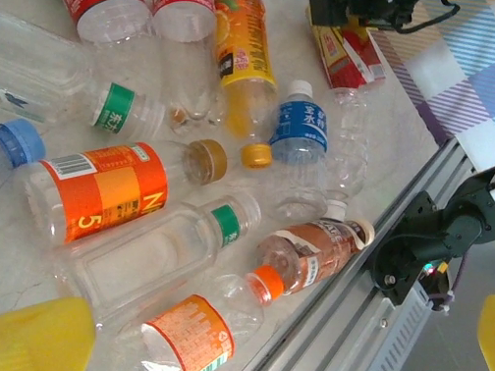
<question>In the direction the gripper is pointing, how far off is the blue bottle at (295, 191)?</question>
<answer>28.9 centimetres in the pointing direction.</answer>
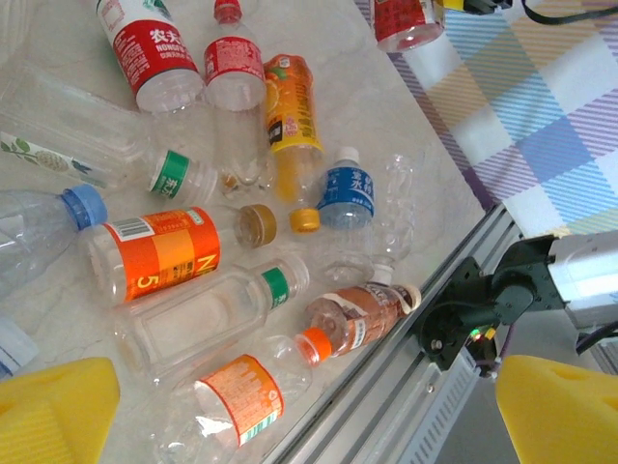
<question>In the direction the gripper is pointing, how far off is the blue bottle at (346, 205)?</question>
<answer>30.5 centimetres in the pointing direction.</answer>
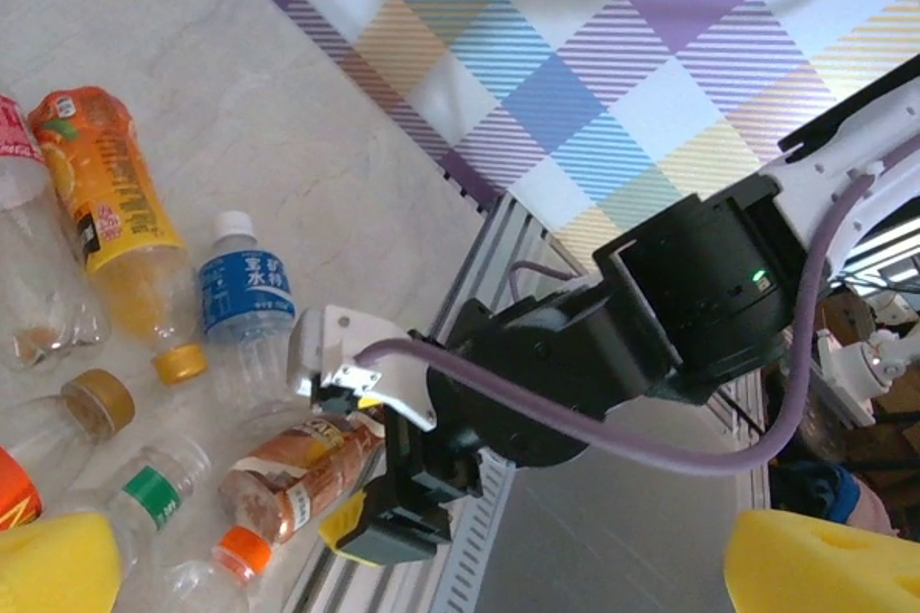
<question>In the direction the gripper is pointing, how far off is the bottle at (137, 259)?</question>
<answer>28.8 centimetres in the pointing direction.</answer>
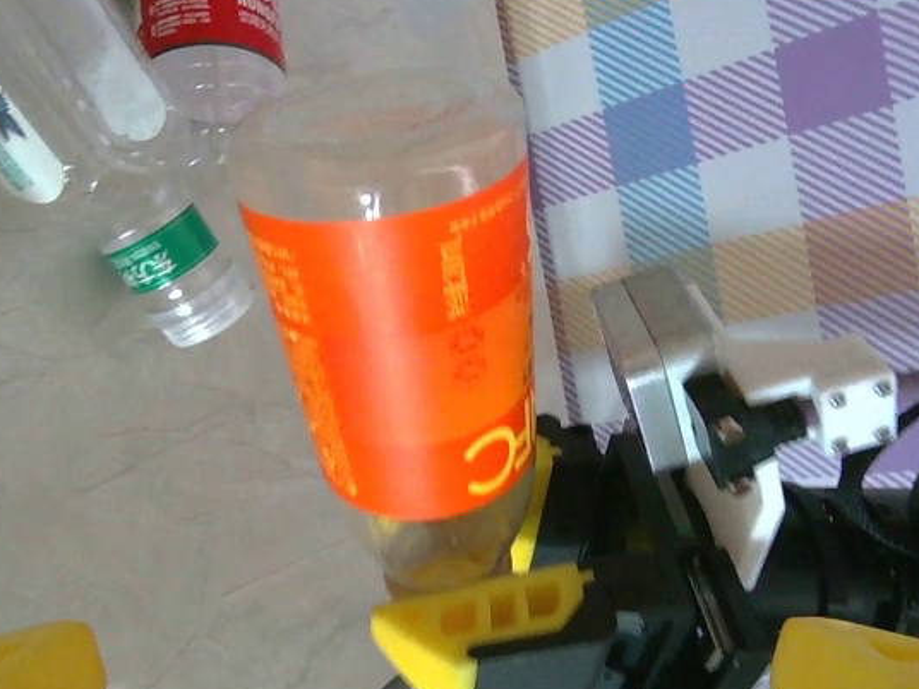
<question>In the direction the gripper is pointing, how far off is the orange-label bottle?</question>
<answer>5.0 centimetres in the pointing direction.</answer>
